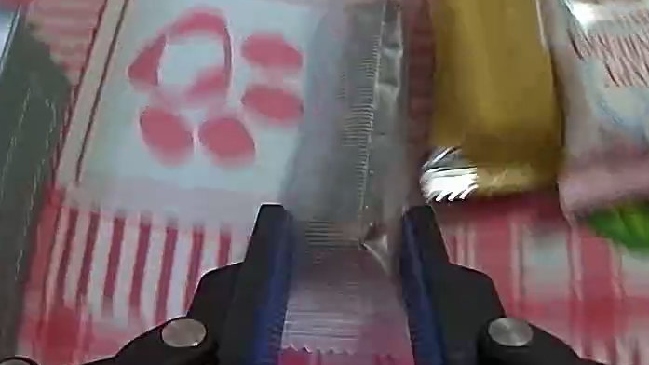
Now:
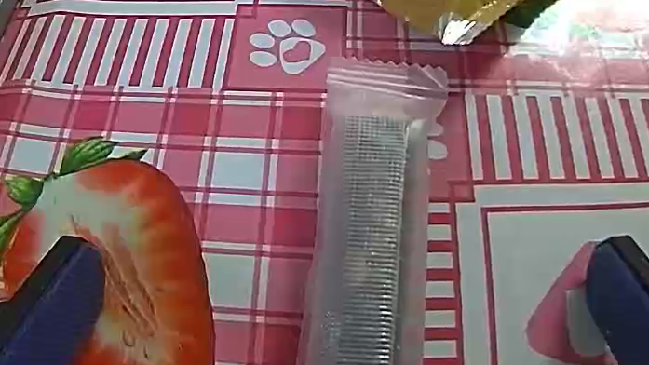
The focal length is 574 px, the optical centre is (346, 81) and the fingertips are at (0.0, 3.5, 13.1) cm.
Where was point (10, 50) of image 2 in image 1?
[52, 251]
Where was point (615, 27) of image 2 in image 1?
out of view
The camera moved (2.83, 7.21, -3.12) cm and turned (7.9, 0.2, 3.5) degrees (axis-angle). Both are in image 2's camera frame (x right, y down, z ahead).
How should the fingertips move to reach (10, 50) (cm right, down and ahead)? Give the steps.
Match in image 1: (52, 251)
Lens distortion: too large to triangulate
Depth by eye ~ 14.6 cm
Right of the camera ~ -9.7 cm
Down from the camera ~ -0.9 cm
From the fingertips = (right, down, depth) - fingertips = (-9.7, -0.9, 14.6) - (0.0, 3.5, 13.1) = (-9.7, -4.4, 1.5) cm
If I closed now, would that point be between the fingertips? no
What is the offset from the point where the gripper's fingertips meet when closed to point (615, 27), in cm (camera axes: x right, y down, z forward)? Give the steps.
Match in image 1: out of view, so can't triangulate
Depth by eye ~ 15.2 cm
Right of the camera ~ 7.8 cm
Down from the camera ~ -1.6 cm
From the fingertips = (right, down, depth) - fingertips = (7.8, -1.6, 15.2) - (0.0, 3.5, 13.1) = (7.8, -5.1, 2.1) cm
If I closed now, would that point be between the fingertips? no
